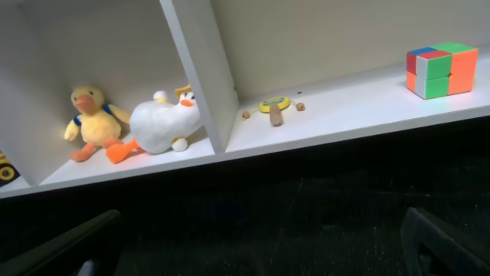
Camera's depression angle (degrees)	27
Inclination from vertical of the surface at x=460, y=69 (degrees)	2
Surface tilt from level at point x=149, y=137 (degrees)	88
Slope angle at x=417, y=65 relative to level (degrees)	89
